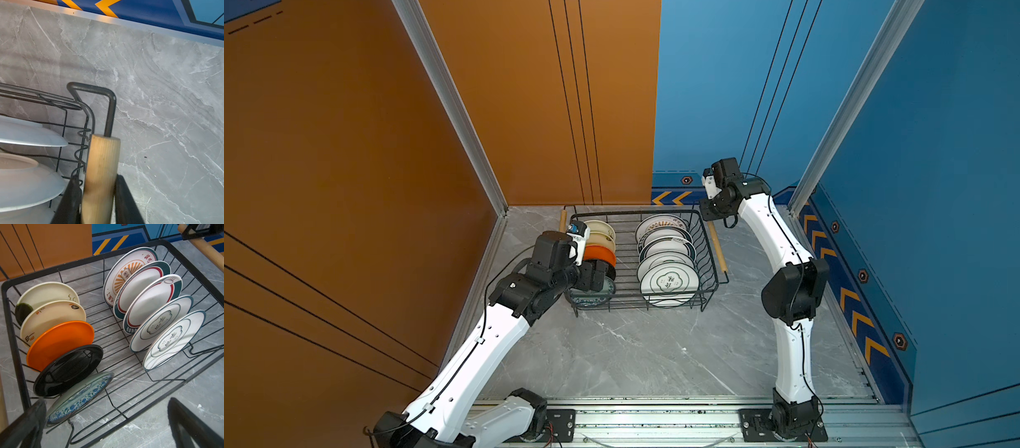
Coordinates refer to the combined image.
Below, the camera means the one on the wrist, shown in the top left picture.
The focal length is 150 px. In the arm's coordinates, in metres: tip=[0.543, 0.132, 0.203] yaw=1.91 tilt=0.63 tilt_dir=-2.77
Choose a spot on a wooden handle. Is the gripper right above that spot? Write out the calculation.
Wooden handle: at (103, 150)
Spot straight below the gripper: (98, 182)
Offset right in the picture ~ 0.003 m
Offset up in the picture ~ 0.021 m
Picture right, in the arm's axes = (cos(yaw), sin(yaw)) = (cos(1.91), sin(1.91)) = (-0.333, 0.943)
Picture up, in the arm's axes = (-sin(yaw), cos(yaw)) = (-0.943, -0.333)
Move = offset right * picture right + offset up * picture up = 0.003 * (-0.333, 0.943) + 0.021 * (-0.943, -0.333) = (-0.021, -0.004) m
New position = tip + move = (0.543, 0.132) + (-0.021, -0.004) = (0.522, 0.128) m
Distance to move = sqrt((-0.021)**2 + (-0.004)**2) = 0.021 m
Lined up (within 0.02 m)? 0.021 >= 0.02, so no
